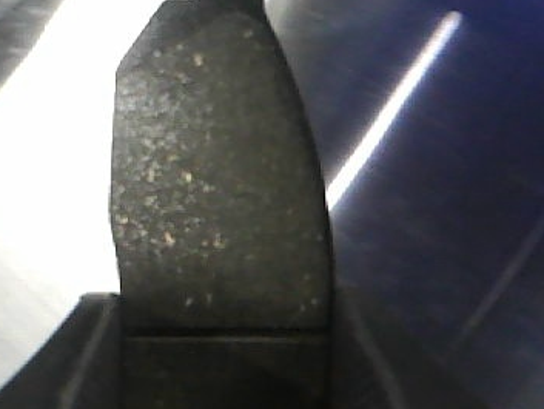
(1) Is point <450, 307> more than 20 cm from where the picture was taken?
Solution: Yes
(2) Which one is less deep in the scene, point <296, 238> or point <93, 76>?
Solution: Point <296, 238>
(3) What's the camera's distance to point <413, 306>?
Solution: About 35.9 cm
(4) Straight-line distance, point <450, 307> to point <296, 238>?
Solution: About 25.5 cm
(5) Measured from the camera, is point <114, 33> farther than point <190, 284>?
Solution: Yes
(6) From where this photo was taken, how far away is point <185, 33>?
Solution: About 11.8 cm
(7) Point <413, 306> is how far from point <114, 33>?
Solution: About 23.3 cm
